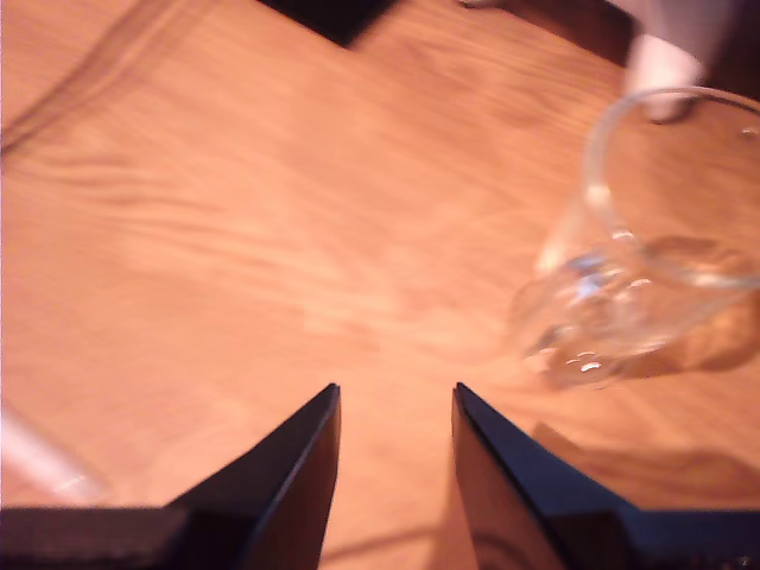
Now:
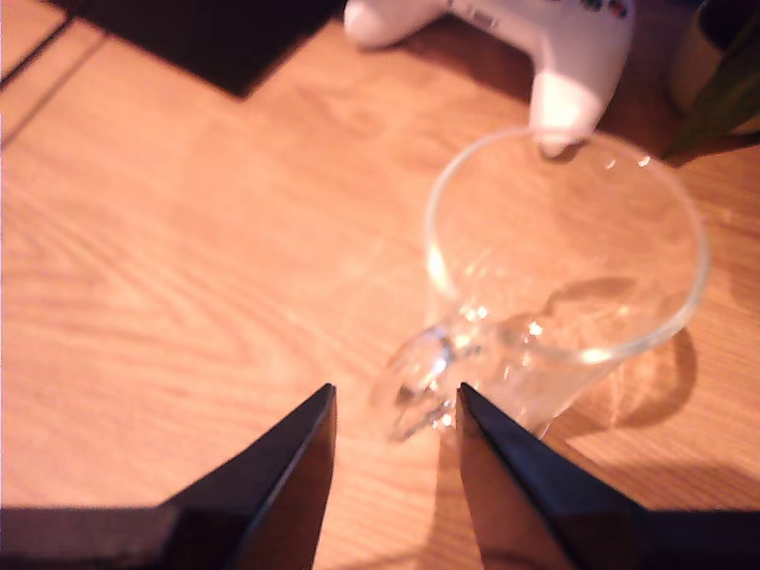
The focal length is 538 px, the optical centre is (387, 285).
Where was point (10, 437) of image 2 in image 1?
[152, 339]
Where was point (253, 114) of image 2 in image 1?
[357, 62]
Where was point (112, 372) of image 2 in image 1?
[238, 290]
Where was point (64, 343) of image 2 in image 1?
[195, 262]
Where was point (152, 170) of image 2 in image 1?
[265, 111]
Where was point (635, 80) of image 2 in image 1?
[728, 48]
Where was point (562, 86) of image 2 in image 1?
[664, 49]
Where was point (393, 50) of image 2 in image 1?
[491, 6]
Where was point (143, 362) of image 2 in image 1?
[265, 284]
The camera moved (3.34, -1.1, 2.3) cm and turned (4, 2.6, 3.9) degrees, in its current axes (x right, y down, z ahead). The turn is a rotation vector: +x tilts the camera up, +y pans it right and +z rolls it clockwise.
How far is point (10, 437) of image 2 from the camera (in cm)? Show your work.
Match in image 1: (152, 339)
Lens distortion: small
Corrected for the turn = (152, 339) rotated by (-4, -2.6, -3.9) degrees = (125, 396)
Parallax in x = 125 − 10 = 115 px
Pixels from centre = 125 − 387 = -262 px
Depth = (focal length × move right − pixels from centre × move ahead) / parallax = (538 × 3.34 − (-262) × 2.3) / 115 = (1796.92 − (-602.6)) / 115 = 2399.52 / 115 = 20.9 cm
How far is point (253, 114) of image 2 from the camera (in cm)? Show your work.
Match in image 1: (357, 62)
Lens distortion: small
Corrected for the turn = (357, 62) rotated by (-4, -2.6, -3.9) degrees = (320, 107)
Parallax in x = 320 − 253 = 67 px
Pixels from centre = 320 − 387 = -67 px
Depth = (focal length × move right − pixels from centre × move ahead) / parallax = (538 × 3.34 − (-67) × 2.3) / 67 = (1796.92 − (-154.1)) / 67 = 1951.02 / 67 = 29.1 cm
